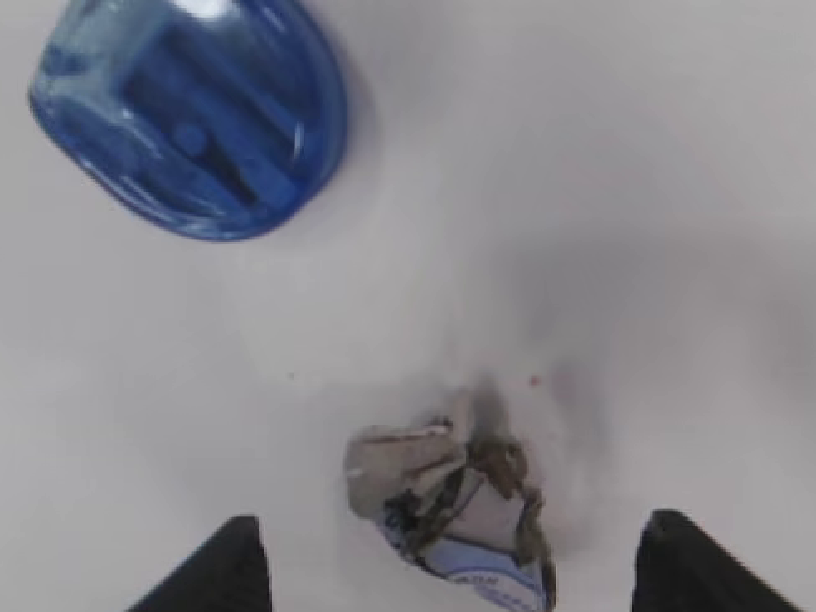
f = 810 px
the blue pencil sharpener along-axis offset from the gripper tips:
2 cm
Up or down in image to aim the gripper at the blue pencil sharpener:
up
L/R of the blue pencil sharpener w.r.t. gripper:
left
